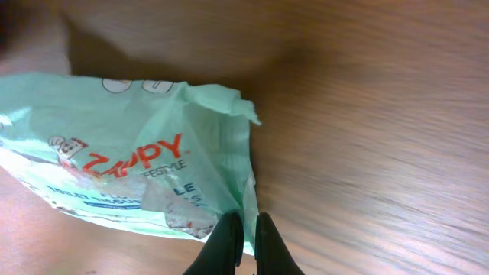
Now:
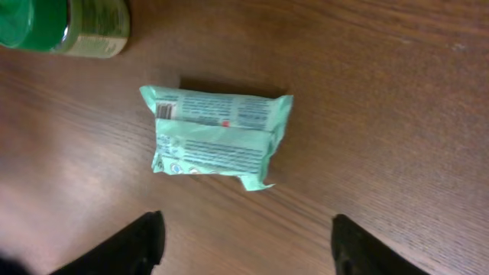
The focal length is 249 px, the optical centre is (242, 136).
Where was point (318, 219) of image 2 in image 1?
out of view
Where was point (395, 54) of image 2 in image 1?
out of view
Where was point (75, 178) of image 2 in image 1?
out of view
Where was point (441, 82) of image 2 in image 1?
out of view
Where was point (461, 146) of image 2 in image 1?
out of view
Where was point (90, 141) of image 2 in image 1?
out of view
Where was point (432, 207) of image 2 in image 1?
out of view
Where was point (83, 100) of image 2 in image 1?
out of view
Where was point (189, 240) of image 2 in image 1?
out of view
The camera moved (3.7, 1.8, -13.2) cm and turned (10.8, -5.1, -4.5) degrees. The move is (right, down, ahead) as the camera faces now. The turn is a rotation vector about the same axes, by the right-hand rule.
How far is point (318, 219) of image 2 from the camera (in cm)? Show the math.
In image 1: out of view, so can't triangulate
Depth: about 20.4 cm
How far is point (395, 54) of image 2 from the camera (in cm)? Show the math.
In image 1: out of view, so can't triangulate
Depth: about 16.0 cm
